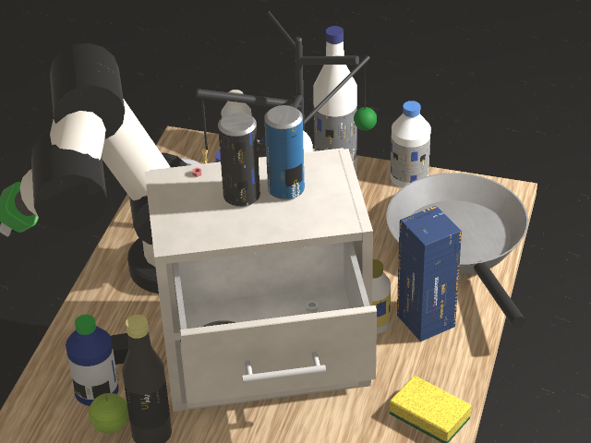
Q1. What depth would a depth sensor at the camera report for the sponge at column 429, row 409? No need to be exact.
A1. about 2.1 m

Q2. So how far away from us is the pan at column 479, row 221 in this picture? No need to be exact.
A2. about 2.5 m

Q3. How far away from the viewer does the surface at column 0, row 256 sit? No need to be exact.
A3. about 3.5 m

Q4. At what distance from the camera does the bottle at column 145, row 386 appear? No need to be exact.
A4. about 2.0 m

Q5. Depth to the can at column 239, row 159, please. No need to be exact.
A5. about 2.0 m

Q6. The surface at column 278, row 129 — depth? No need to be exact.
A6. about 1.9 m

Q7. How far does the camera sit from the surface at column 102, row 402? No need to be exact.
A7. about 2.1 m

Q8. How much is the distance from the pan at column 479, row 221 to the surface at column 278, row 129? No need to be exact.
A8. about 0.6 m

